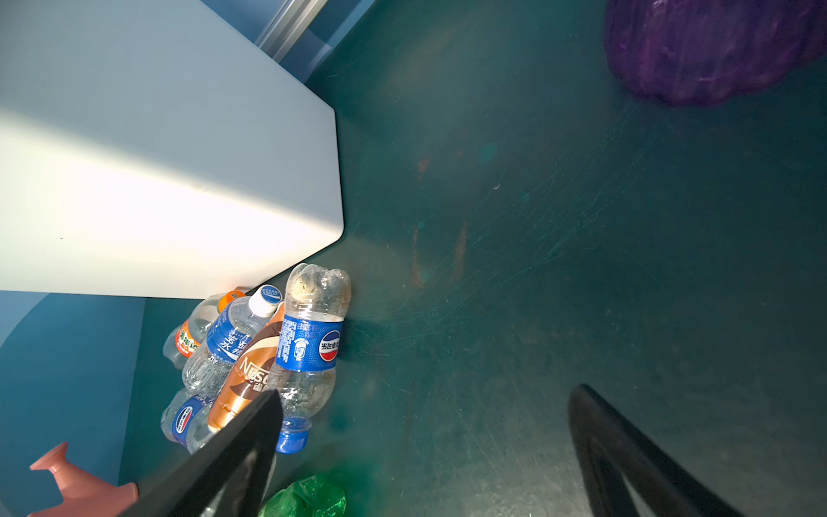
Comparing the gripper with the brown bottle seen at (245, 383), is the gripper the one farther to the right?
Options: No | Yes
Yes
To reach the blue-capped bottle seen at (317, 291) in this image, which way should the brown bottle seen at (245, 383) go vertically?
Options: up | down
up
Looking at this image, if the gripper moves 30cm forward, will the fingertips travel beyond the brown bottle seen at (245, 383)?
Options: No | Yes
Yes
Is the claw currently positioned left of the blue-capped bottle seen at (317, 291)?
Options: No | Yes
No
